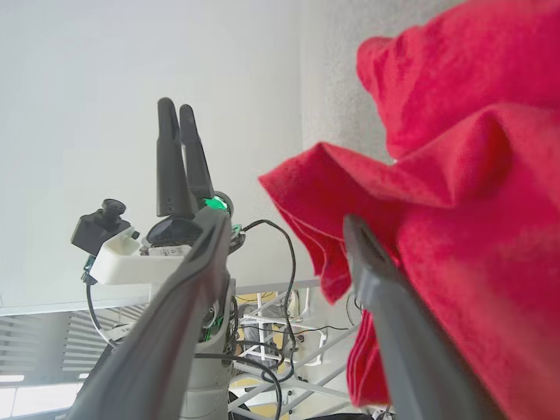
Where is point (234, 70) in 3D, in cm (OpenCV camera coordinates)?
(-10.3, -31.3, 63.6)

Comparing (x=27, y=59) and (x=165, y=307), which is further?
(x=27, y=59)

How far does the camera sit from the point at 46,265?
690 millimetres

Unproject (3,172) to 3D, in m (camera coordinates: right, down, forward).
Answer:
(-0.628, -0.085, 0.633)

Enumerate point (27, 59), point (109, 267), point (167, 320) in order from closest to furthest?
point (167, 320) < point (109, 267) < point (27, 59)

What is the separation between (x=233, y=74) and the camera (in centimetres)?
63.8

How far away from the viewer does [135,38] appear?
60.0 centimetres

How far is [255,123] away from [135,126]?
0.267 meters

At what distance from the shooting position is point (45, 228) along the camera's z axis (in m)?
0.669

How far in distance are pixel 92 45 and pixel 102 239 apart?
577mm

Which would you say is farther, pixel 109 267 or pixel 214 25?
pixel 214 25

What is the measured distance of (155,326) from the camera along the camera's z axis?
0.064 m

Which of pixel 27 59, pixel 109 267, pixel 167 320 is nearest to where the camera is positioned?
pixel 167 320

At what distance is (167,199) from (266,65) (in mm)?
537

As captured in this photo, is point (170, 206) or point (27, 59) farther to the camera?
point (27, 59)

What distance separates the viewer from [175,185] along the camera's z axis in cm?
21.8

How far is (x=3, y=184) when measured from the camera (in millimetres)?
640

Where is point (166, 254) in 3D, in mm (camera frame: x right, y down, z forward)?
(-82, 32, 207)

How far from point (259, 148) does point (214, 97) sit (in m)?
0.150

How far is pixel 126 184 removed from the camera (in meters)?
0.661

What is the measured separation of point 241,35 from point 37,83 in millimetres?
451

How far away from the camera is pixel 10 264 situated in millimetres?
684

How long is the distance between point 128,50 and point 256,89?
0.285 metres
